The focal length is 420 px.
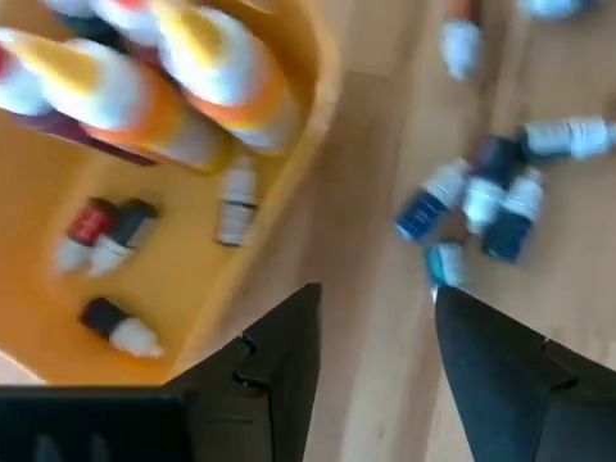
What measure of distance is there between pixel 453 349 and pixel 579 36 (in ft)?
0.669

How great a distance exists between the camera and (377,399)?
217 mm

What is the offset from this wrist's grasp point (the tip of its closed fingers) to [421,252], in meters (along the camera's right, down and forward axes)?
(0.040, -0.009, 0.108)

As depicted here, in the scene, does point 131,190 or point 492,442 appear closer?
point 492,442

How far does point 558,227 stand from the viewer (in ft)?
0.661

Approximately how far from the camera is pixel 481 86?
0.214 metres

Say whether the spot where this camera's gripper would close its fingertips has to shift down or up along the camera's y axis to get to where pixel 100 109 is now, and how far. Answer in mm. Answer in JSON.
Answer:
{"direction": "up", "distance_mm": 62}

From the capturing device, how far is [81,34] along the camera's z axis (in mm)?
177

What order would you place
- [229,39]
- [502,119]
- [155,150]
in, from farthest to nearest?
[502,119] > [155,150] > [229,39]

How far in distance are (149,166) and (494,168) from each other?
0.625 feet

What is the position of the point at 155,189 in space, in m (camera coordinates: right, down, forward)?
(-0.087, -0.024, 0.249)

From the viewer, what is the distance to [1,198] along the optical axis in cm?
22.8

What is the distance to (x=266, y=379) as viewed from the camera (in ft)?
0.197

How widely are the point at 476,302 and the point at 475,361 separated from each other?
0.052 feet

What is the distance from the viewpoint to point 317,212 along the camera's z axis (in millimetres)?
230

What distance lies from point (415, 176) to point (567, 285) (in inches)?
3.78

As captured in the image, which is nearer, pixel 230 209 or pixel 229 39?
pixel 229 39

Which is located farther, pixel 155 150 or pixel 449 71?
pixel 449 71

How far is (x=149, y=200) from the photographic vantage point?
0.818 feet

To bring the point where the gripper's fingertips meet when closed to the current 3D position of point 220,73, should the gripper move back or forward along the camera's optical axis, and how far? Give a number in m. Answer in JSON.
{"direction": "forward", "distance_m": 0.036}

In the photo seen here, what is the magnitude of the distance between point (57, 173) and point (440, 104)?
21.7cm

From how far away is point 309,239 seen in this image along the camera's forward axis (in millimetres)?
230

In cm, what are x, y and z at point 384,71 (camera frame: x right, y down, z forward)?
(4.2, -8.8, 22.6)

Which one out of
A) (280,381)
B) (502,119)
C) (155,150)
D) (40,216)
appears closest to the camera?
(280,381)

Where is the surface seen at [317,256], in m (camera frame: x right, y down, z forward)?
(0.006, 0.014, 0.228)

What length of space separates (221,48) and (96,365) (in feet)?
0.567

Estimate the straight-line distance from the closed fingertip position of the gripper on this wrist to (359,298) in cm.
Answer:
11.5
